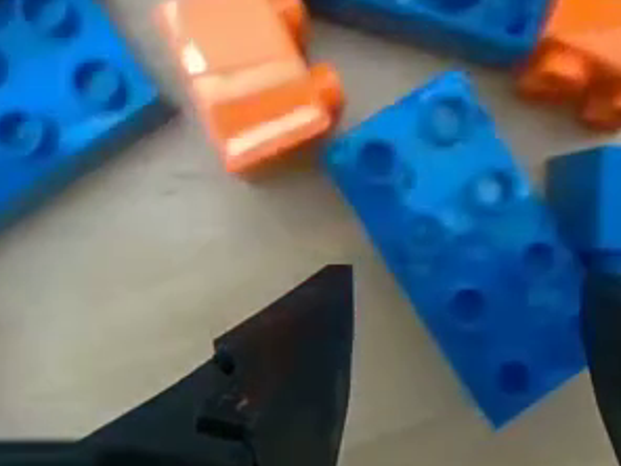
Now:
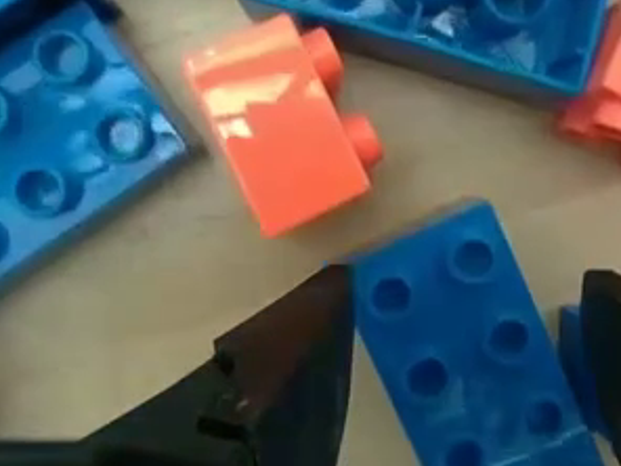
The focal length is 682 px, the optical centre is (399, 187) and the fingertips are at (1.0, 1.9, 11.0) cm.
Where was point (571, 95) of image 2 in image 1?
[523, 48]
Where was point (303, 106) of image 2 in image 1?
[269, 51]
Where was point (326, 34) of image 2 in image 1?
out of view
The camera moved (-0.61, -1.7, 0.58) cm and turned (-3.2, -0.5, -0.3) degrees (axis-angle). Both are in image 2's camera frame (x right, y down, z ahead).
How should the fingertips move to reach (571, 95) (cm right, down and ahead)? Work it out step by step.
In image 1: (523, 48)
Lens distortion: small
Without the rotation = (523, 48) rotated by (3.2, 0.5, 0.3) degrees = (532, 8)
Shift in y = 8 − 95 = -87 px
Pixels from centre = 8 − 187 = -179 px
Depth = (focal length × move down − pixels from centre × move ahead) ÷ shift = (682 × (-1.7) − (-179) × 0.58) ÷ (-87) = (-1159.4 − (-103.82)) ÷ (-87) = -1055.58 ÷ (-87) = 12.1 cm
Right of the camera = (x − centre x) × depth ÷ focal length = (571 − 399) × 12.1 ÷ 682 = 3.1 cm
Down from the camera = (y − centre y) × depth ÷ focal length = (95 − 187) × 12.1 ÷ 682 = -1.6 cm
From the fingertips = (right, down, depth) − fingertips = (3.1, -1.6, 12.1) − (1.0, 1.9, 11.0) = (2.1, -3.5, 1.1) cm
Between the fingers? no
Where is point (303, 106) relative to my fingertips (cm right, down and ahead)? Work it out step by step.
In image 1: (269, 51)
Lens distortion: small
Without the rotation = (269, 51) rotated by (3.2, 0.5, 0.3) degrees = (274, 10)
Shift in y = 10 − 106 = -96 px
Pixels from centre = 10 − 187 = -177 px
Depth = (focal length × move down − pixels from centre × move ahead) ÷ shift = (682 × (-1.7) − (-177) × 0.58) ÷ (-96) = (-1159.4 − (-102.66)) ÷ (-96) = -1056.74 ÷ (-96) = 11.0 cm
Right of the camera = (x − centre x) × depth ÷ focal length = (303 − 399) × 11.0 ÷ 682 = -1.5 cm
Down from the camera = (y − centre y) × depth ÷ focal length = (106 − 187) × 11.0 ÷ 682 = -1.3 cm
From the fingertips = (right, down, depth) − fingertips = (-1.5, -1.3, 11.0) − (1.0, 1.9, 11.0) = (-2.5, -3.2, 0.0) cm
Between the fingers? no
